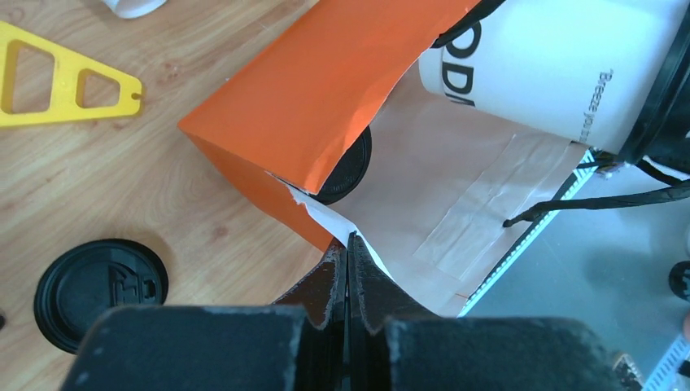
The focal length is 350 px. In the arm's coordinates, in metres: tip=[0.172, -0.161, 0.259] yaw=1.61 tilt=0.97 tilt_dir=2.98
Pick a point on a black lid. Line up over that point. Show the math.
Black lid: pixel (108, 273)
Going straight down, the gripper lands at: (283, 224)
Gap right in the picture ≈ -0.154 m
Gap up in the picture ≈ -0.041 m
Picture right, in the arm's axes = (cos(yaw), sin(yaw)) = (cos(1.61), sin(1.61)) = (-0.039, 0.999)
Picture up, in the arm's axes = (-sin(yaw), cos(yaw)) = (-0.999, -0.039)
Move = gap right × picture right + gap up × picture up = -0.154 × (-0.039, 0.999) + (-0.041) × (-0.999, -0.039) = (0.047, -0.152) m
New position = tip + move = (0.172, -0.161) + (0.047, -0.152) = (0.219, -0.313) m
Distance to move = √(0.047² + (-0.152)²) = 0.159 m
Lined up already (within 0.02 m)? 0.159 ≥ 0.02, so no
